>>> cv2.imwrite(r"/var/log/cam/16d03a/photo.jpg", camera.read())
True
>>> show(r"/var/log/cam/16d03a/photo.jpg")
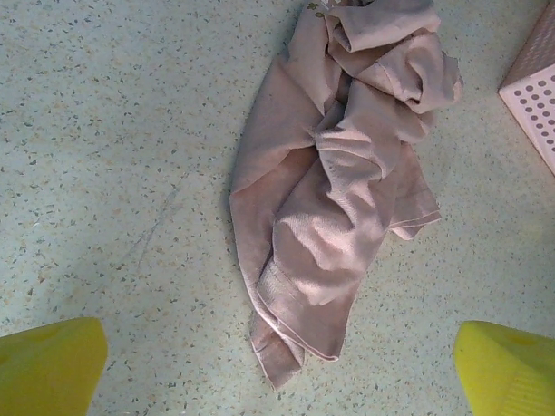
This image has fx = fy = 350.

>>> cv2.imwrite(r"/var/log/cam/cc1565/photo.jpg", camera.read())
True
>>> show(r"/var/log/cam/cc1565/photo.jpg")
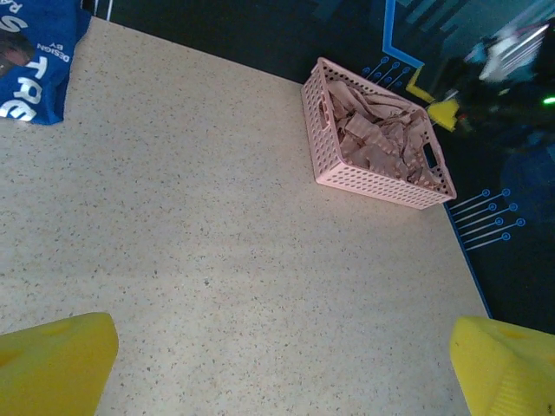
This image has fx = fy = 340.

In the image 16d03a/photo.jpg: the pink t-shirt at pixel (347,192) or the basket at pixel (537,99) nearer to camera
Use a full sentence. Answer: Of the pink t-shirt at pixel (347,192) and the basket at pixel (537,99), the shallower in depth is the pink t-shirt.
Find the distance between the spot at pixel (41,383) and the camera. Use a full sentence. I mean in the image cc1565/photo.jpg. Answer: The distance from the camera to the spot at pixel (41,383) comes out to 6.7 cm.
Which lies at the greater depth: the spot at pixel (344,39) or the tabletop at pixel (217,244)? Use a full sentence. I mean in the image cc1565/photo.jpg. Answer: Out of the spot at pixel (344,39) and the tabletop at pixel (217,244), the one further from the camera is the spot at pixel (344,39).
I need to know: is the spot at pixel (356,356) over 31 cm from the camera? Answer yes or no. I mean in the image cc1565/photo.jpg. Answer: Yes
